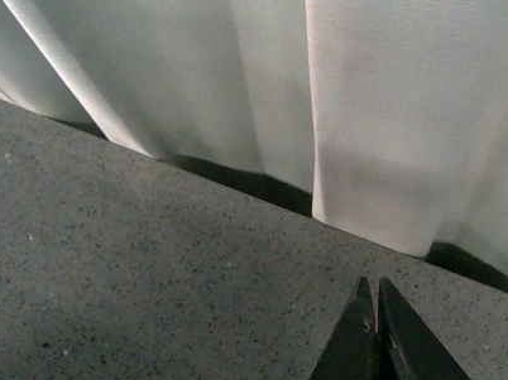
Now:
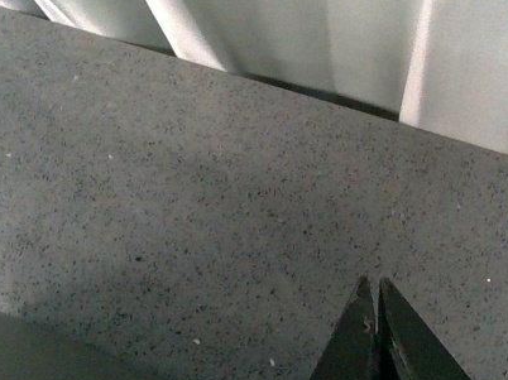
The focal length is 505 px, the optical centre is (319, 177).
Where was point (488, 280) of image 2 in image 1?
hidden
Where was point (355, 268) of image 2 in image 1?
[253, 362]
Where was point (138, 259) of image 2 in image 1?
[44, 345]
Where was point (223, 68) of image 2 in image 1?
[150, 155]
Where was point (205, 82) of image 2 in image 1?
[132, 168]
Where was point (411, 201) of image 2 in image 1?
[312, 297]
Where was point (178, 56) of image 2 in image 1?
[109, 139]
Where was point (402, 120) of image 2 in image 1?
[313, 215]
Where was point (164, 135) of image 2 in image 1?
[86, 219]
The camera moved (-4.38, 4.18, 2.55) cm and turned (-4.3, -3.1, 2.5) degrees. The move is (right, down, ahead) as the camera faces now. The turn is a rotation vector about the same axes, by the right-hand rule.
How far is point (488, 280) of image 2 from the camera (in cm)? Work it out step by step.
Match in image 1: hidden, so can't triangulate
Estimated depth ~ 30.9 cm
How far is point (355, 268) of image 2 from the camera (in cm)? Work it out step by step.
Match in image 1: (253, 362)
Lens distortion: small
Corrected for the turn = (253, 362) rotated by (4.3, 3.1, -2.5) degrees = (289, 321)
Disparity in x = 289 - 355 = -66 px
Pixels from centre = 289 - 319 = -30 px
Depth = (focal length * move right - pixels from centre * move ahead) / disparity = (505 * (-4.38) - (-30) * 2.55) / (-66) = (-2211.9 - (-76.5)) / (-66) = -2135.4 / (-66) = 32.4 cm
